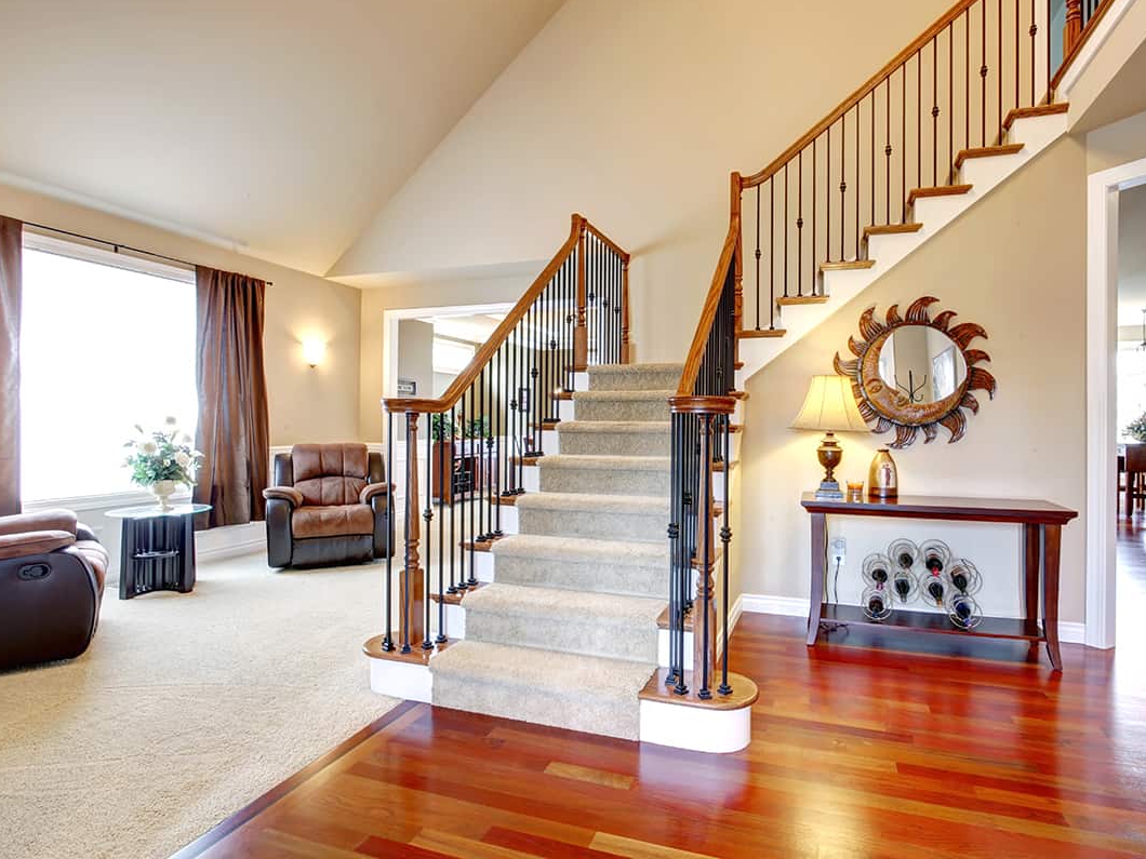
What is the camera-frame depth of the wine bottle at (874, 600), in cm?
326.8
